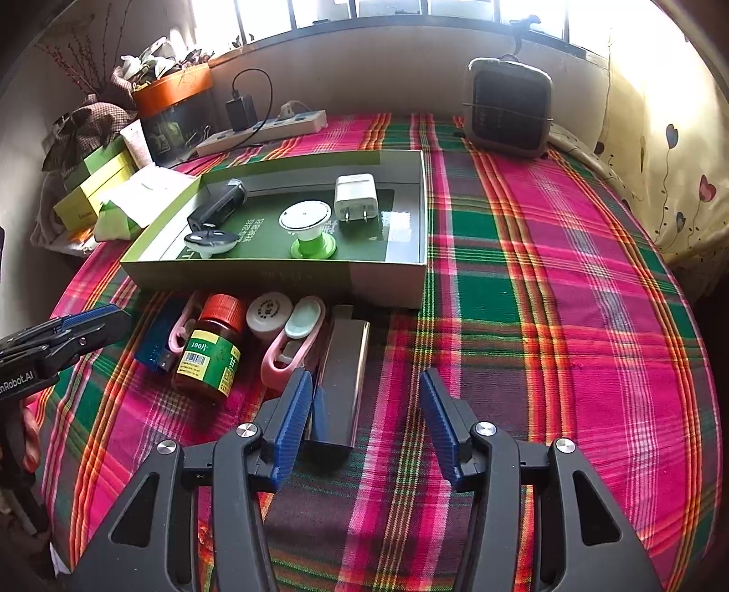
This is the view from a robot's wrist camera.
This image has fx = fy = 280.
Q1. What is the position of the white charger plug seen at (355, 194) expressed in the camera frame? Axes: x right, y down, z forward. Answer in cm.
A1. (-0.6, -8.5, 20.3)

